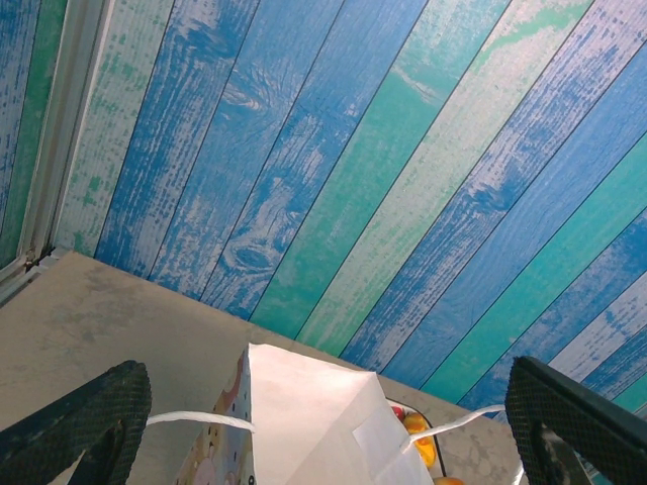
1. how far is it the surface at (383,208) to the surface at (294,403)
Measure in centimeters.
38.5 cm.
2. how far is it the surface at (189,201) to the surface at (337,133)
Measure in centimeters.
25.4 cm.
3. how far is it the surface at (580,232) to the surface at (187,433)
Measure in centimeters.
67.2 cm.
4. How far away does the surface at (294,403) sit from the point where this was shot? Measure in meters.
0.319 m.
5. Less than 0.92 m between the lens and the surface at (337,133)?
Yep.
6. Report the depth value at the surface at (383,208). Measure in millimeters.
635 mm.
